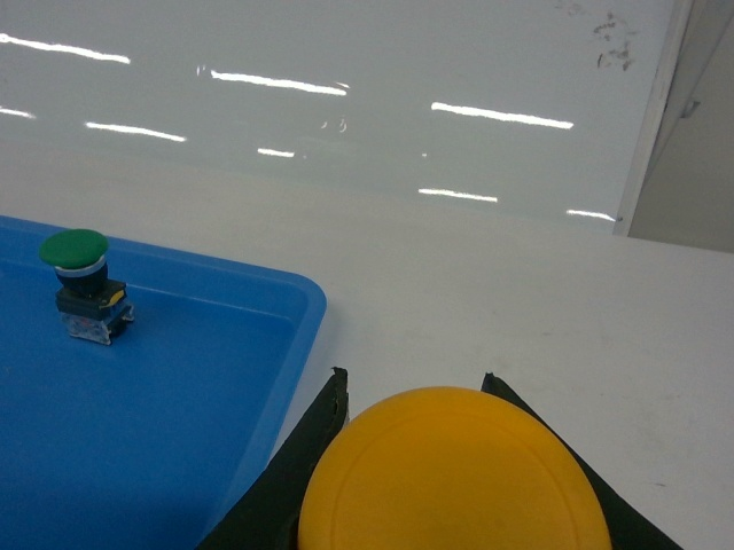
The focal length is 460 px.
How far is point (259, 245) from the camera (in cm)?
44.8
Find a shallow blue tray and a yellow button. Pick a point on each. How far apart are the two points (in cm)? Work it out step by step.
Shallow blue tray: at (133, 440), depth ≈ 27.2 cm
Yellow button: at (450, 469), depth ≈ 6.4 cm
Gap in the image plane ≈ 16.7 cm
Depth gap = 27.2 - 6.4 = 20.8 cm
Distance = √(gap in the image plane² + depth gap²) = √(16.7² + 20.8²) = 26.7 cm
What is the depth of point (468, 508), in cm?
6.0
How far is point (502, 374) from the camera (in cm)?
35.5
